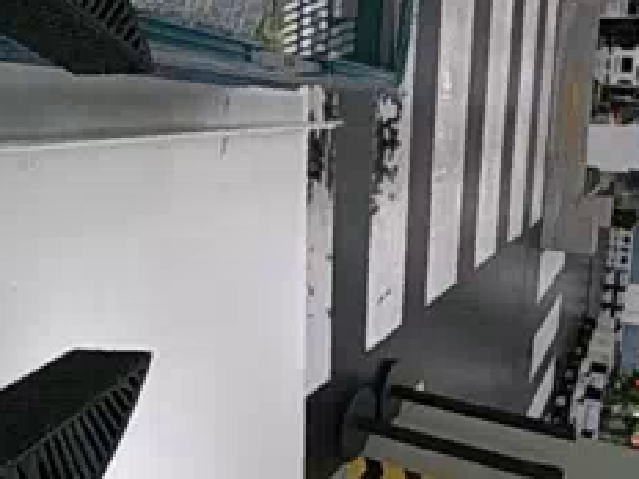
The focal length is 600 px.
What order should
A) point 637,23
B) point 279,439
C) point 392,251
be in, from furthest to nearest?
point 637,23
point 392,251
point 279,439

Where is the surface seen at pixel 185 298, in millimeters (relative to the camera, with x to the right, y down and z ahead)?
(-112, 50, 516)

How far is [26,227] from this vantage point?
1.254 ft

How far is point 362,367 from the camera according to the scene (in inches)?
105.75

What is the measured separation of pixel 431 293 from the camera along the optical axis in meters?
3.378

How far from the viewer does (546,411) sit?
8.448 metres

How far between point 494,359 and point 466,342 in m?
0.980

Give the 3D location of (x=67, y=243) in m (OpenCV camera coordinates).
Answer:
(-0.167, 0.002, 0.410)

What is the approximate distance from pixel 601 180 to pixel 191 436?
9.627 meters

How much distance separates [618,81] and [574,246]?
3279 mm

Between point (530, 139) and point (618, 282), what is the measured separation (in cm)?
1076.3

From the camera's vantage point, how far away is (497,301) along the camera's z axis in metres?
4.885

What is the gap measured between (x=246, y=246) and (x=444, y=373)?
3.472 meters

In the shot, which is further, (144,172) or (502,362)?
(502,362)

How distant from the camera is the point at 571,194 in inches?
272.06

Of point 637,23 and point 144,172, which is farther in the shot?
point 637,23

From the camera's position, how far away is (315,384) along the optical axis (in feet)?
7.651

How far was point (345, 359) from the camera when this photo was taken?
99.48 inches

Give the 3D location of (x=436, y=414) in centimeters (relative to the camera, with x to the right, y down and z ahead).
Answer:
(63.1, 93.4, 319.9)

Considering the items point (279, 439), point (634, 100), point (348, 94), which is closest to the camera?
point (279, 439)

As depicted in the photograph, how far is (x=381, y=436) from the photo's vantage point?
100.97 inches

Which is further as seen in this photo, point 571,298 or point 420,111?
point 571,298

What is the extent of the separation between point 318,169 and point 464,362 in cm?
256.6
